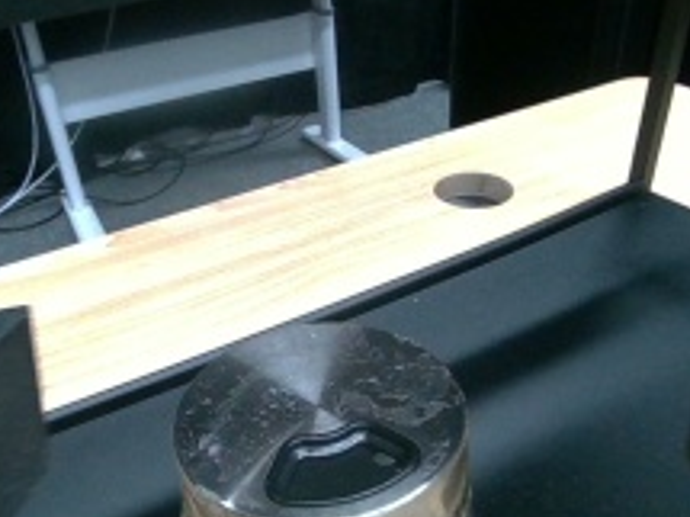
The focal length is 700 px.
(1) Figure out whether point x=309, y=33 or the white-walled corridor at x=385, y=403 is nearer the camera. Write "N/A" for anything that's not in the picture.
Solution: N/A
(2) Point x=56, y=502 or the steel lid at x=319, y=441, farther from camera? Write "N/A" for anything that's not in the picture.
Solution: point x=56, y=502
